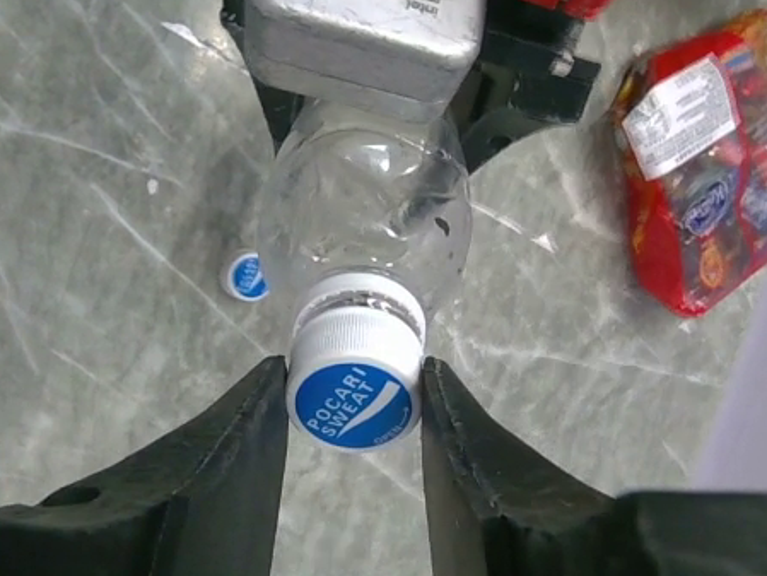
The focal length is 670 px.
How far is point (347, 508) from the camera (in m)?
0.474
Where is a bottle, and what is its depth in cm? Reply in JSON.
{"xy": [366, 193], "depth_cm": 16.5}
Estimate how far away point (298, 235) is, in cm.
16.8
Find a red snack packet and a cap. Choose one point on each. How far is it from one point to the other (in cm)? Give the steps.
Red snack packet: pixel (699, 132), depth ≈ 49.9 cm
Cap: pixel (354, 371), depth ≈ 13.4 cm
Difference across the image ≈ 28.1 cm
Depth difference = 49.9 - 13.4 = 36.5 cm
Total distance = √(difference across the image² + depth difference²) = √(28.1² + 36.5²) = 46.1 cm
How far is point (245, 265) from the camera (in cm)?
39.7
